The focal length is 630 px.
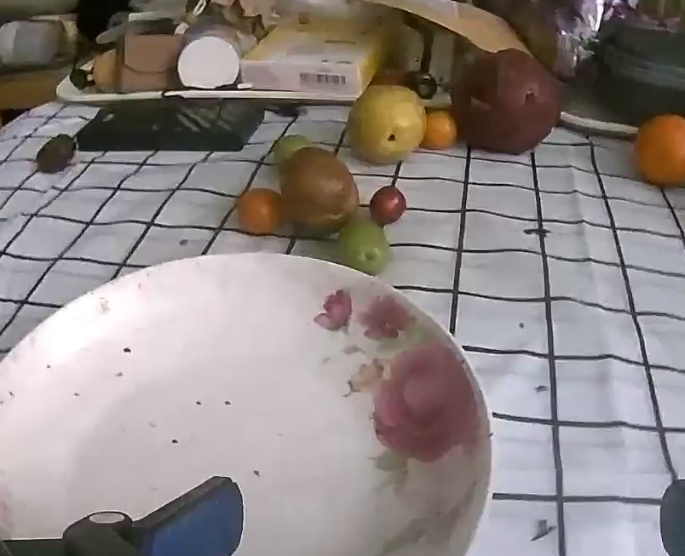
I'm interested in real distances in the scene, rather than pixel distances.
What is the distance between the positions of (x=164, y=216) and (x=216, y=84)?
0.607 ft

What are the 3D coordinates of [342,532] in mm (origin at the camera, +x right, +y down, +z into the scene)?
(-2, 87, 209)

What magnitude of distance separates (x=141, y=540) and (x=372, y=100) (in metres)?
0.361

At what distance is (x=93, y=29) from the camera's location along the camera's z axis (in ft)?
3.078

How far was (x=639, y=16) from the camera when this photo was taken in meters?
0.503

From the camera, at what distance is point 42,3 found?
0.962 meters

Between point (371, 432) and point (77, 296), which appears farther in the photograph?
point (77, 296)

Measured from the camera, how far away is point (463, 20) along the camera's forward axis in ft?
1.621

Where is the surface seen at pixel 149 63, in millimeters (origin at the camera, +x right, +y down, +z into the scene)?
(-173, -187, 521)

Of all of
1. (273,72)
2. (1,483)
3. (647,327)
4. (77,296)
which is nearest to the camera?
(1,483)

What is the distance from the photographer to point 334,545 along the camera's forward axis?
20.5cm

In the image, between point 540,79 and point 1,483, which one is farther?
point 540,79

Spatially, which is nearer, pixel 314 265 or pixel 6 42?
pixel 314 265

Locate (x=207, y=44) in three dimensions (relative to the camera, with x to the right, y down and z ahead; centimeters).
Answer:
(-11.9, -19.7, 51.0)

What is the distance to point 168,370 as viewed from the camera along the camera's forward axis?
27.4cm

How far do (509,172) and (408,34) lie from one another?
204 millimetres

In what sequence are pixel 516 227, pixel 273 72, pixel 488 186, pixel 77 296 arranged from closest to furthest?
pixel 77 296 < pixel 516 227 < pixel 488 186 < pixel 273 72

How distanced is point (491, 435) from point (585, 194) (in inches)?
9.84

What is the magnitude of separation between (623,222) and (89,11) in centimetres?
91.0

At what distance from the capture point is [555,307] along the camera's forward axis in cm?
30.7

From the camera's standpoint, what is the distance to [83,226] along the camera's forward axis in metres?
0.388

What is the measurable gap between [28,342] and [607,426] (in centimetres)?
24.9

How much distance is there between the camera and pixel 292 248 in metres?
0.360
